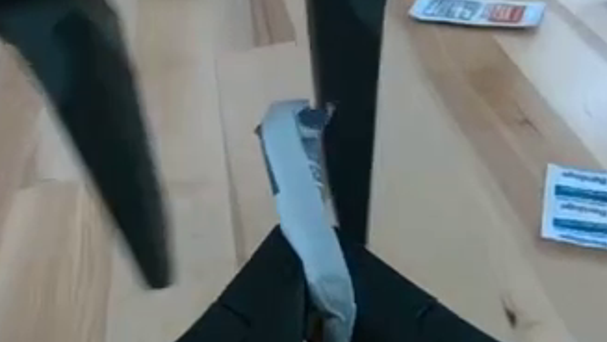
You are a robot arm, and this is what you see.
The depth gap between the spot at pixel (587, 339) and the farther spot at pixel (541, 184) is 47 mm.
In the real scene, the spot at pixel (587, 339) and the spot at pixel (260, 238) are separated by 106 mm, point to point.
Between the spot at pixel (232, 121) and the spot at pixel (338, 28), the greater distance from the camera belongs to the spot at pixel (232, 121).
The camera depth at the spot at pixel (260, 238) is 217 mm.
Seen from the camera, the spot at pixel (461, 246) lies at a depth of 208 mm.
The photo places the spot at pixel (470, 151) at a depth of 242 mm.
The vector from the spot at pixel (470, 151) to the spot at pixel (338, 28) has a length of 143 mm.
